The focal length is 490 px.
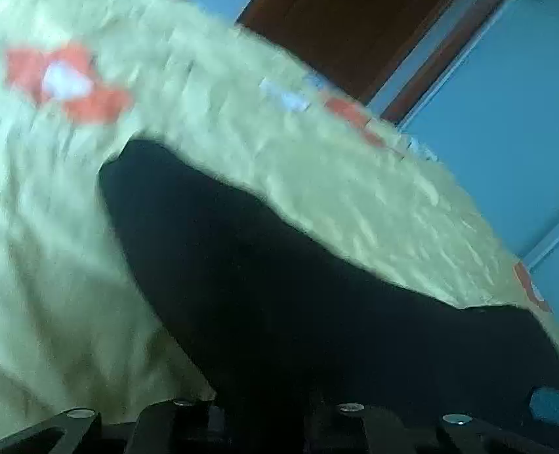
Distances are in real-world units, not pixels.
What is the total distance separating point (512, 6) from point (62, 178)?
1.524 metres

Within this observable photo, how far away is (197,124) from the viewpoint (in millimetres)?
329

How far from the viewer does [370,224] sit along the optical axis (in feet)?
1.256

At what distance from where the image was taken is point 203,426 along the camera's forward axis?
98 mm

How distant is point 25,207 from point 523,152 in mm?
1169

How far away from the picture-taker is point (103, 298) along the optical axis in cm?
16.8

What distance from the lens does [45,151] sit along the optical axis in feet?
0.681

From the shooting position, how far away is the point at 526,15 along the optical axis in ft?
4.058

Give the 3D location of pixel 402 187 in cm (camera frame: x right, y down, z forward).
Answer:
(13.2, -4.4, 51.4)

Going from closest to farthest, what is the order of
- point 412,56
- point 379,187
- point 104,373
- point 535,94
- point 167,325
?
point 104,373 < point 167,325 < point 379,187 < point 535,94 < point 412,56

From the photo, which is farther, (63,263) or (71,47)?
(71,47)

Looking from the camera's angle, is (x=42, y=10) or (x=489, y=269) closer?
(x=42, y=10)

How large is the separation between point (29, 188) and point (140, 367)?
90 mm

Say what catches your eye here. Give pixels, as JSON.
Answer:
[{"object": "black pants", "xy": [282, 288]}]

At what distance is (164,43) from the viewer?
418mm

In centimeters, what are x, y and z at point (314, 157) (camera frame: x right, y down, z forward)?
(3.0, -6.0, 41.9)

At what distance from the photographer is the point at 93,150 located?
0.232 metres

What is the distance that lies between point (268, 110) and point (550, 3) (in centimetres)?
121.8
